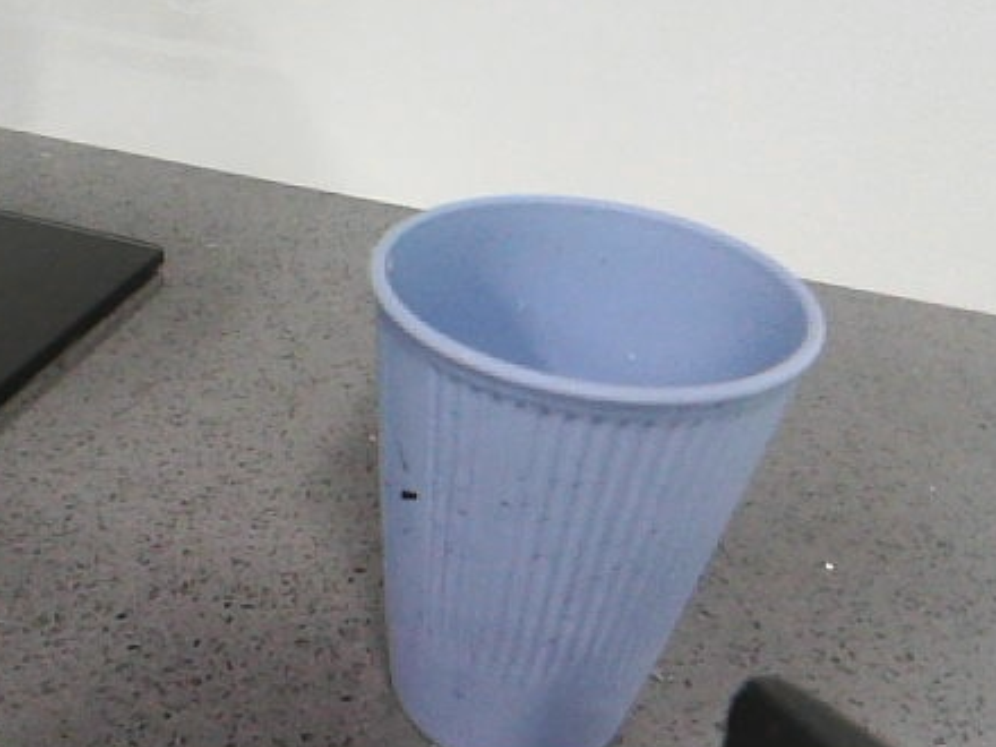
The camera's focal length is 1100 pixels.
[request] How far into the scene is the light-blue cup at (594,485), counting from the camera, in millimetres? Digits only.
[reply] 183
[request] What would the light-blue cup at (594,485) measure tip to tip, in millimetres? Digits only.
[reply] 118
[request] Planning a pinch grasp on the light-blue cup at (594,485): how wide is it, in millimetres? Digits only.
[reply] 68
